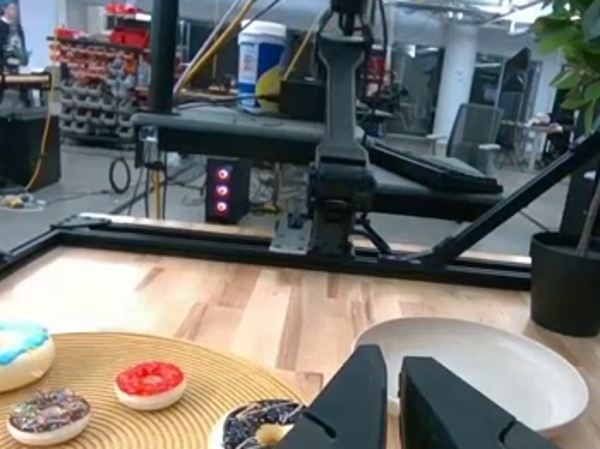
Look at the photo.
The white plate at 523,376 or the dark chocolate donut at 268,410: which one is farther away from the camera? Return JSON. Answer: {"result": "white plate"}
